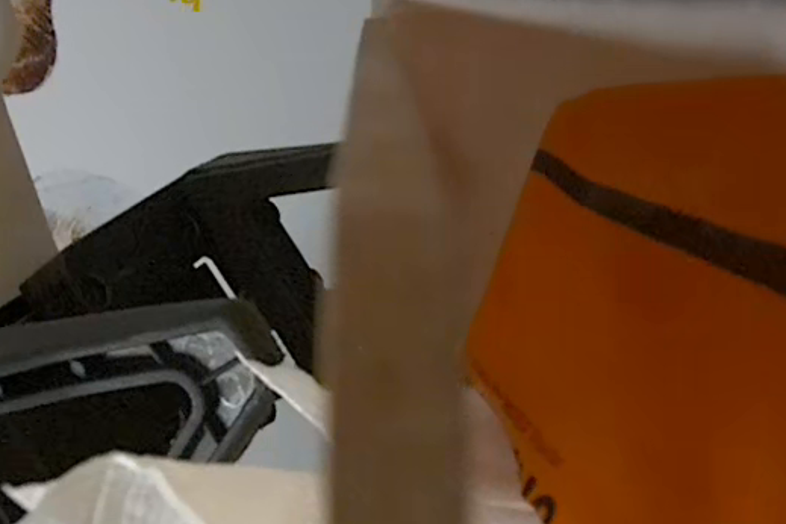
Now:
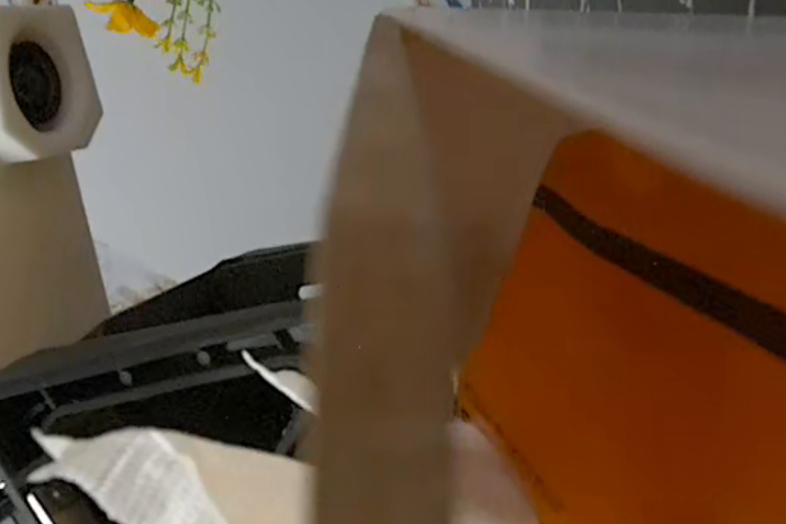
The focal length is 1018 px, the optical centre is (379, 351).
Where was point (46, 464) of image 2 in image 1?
moved
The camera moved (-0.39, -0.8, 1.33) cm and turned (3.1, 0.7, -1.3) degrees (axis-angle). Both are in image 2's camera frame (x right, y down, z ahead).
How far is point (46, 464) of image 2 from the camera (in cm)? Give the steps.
Match in image 1: it moved, so can't triangulate
Depth ≈ 21.6 cm
